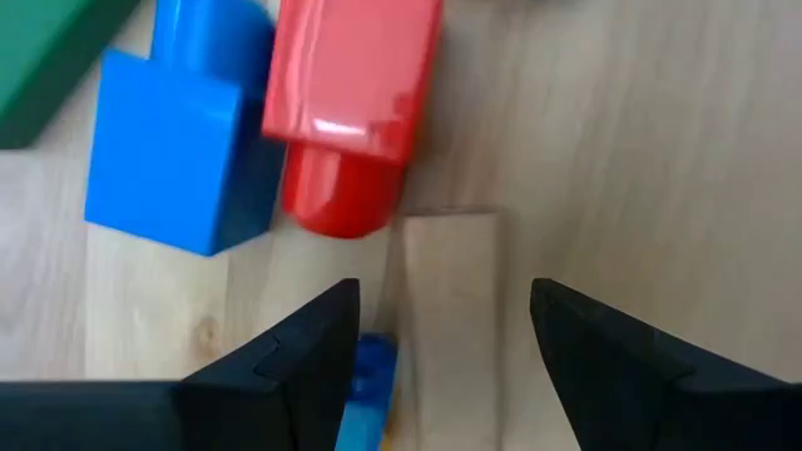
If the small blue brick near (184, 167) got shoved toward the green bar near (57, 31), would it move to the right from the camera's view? No.
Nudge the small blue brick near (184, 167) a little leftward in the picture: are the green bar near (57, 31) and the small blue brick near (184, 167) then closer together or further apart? Closer together.
